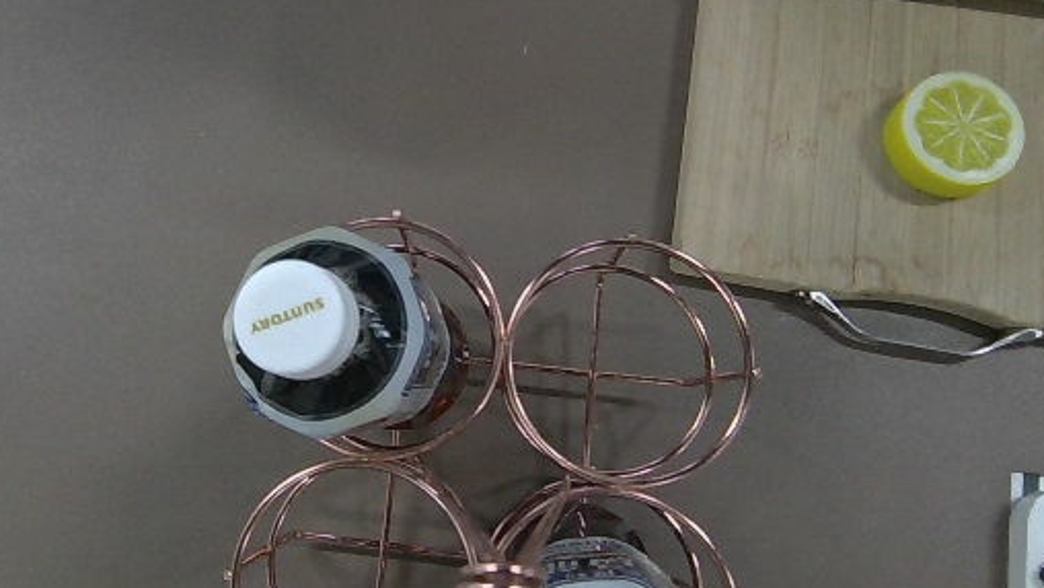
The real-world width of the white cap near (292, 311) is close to 1.5 in.
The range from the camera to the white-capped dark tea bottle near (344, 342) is 11.4 in.
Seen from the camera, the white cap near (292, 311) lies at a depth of 11.5 in.
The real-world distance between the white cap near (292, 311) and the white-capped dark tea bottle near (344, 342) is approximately 0.7 in.
